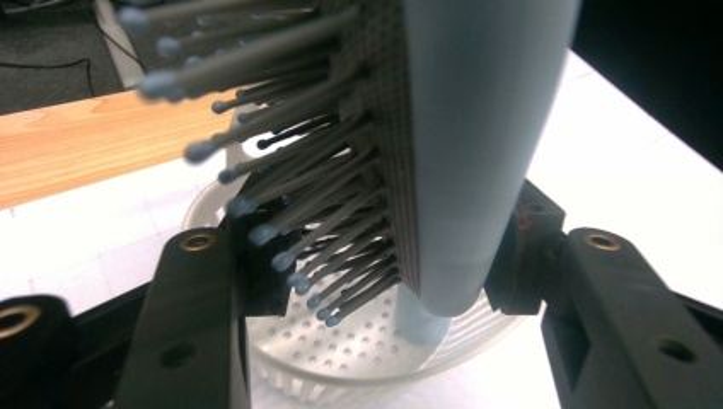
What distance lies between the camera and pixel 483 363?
0.21 m

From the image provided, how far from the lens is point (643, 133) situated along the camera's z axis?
1.188 ft

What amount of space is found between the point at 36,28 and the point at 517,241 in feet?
5.61

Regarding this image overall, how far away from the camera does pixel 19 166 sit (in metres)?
0.24

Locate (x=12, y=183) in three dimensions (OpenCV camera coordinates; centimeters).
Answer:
(-22.1, -1.4, 23.2)

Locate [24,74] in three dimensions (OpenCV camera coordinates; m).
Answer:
(-1.023, -0.398, 1.117)

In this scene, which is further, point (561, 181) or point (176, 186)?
point (561, 181)

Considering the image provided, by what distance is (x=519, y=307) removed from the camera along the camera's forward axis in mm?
87

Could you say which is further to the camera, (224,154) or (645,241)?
(645,241)

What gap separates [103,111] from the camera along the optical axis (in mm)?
278

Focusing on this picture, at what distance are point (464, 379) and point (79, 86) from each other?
4.555 feet

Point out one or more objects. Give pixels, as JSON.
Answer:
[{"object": "blue hairbrush", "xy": [461, 154]}]

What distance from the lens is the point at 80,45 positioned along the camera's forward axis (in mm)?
1224

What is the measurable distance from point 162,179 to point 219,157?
0.04 m

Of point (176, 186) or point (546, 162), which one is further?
point (546, 162)

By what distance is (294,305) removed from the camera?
201mm

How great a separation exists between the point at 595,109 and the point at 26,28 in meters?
1.67

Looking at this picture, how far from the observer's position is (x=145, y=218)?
21.7 cm
